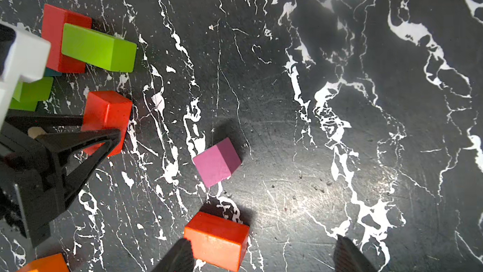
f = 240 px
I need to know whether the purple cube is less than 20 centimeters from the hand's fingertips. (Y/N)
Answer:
Y
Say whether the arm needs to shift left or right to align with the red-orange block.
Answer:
Left
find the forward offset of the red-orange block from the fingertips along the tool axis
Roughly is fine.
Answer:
9 centimeters
